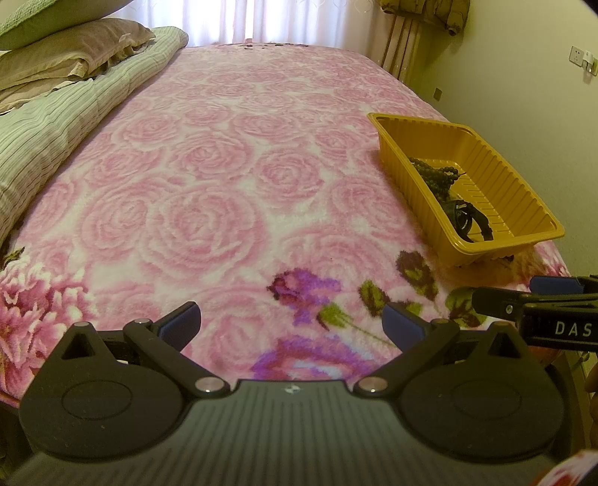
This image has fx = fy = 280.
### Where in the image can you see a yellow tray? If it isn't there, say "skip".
(523, 194)

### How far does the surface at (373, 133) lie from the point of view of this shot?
474 millimetres.

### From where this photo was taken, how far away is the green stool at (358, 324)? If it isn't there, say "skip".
skip

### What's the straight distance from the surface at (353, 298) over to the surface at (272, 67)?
871 millimetres.

